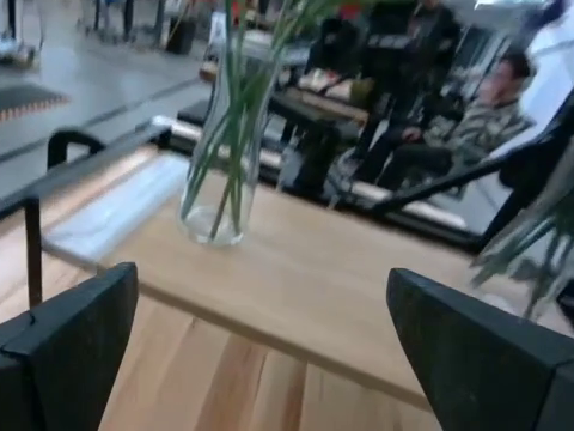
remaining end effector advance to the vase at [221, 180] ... 18.5 centimetres
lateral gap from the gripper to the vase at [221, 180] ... 1.9 centimetres left
